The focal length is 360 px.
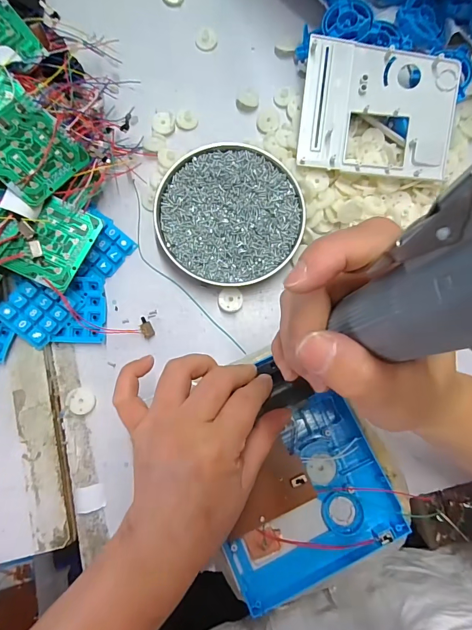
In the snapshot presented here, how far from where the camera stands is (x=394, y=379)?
0.455 ft

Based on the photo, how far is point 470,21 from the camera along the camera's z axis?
352 millimetres

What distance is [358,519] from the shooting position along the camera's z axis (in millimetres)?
282

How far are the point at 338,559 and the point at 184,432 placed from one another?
171 millimetres

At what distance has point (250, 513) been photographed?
0.911 ft

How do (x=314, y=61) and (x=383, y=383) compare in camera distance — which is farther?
(x=314, y=61)

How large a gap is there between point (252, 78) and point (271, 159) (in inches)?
4.45

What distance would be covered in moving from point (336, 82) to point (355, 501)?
370 mm

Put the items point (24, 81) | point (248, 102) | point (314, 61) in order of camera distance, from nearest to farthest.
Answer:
point (24, 81) < point (314, 61) < point (248, 102)

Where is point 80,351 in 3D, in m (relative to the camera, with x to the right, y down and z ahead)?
(-0.144, 0.034, 0.335)

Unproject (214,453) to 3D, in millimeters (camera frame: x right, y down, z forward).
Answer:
(-12, 78, 205)

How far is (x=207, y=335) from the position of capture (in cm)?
34.3

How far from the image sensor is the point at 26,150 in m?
0.30

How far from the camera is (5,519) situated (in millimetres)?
297

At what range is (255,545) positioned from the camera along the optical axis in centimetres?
27.9

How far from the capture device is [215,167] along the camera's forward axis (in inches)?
13.60

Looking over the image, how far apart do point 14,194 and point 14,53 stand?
0.13 meters

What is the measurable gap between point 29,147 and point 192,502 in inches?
11.85

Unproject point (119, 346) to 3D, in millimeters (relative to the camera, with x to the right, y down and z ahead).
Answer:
(-108, 29, 337)

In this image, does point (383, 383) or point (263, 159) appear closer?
point (383, 383)

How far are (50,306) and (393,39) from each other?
0.42 meters

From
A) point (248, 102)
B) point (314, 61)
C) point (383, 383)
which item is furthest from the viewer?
point (248, 102)

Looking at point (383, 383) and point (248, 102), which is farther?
point (248, 102)
